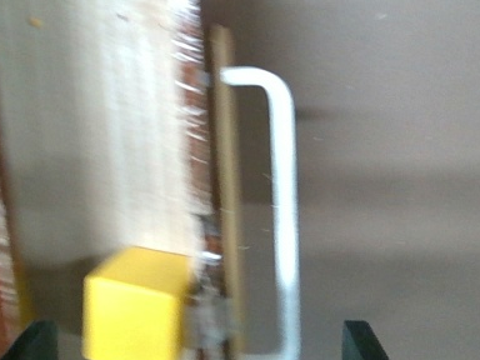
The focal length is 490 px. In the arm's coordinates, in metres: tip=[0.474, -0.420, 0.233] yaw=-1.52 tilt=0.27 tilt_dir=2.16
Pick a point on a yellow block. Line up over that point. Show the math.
Yellow block: at (138, 309)
Going straight down, the gripper lands at: (244, 246)
Gap right in the image ≈ -0.052 m
Gap up in the image ≈ -0.031 m
Image right, in the arm's axes = (cos(yaw), sin(yaw)) = (cos(-1.52), sin(-1.52)) = (0.051, -0.999)
Image up, in the arm's axes = (-sin(yaw), cos(yaw)) = (0.999, 0.051)
Move = gap right × image right + gap up × image up = -0.052 × (0.051, -0.999) + (-0.031) × (0.999, 0.051) = (-0.034, 0.050) m
Goal = tip + move = (0.474, -0.420) + (-0.034, 0.050) = (0.440, -0.370) m
Length of the move = √((-0.034)² + 0.050²) = 0.060 m
Already lined up (within 0.02 m)? 0.060 ≥ 0.02, so no
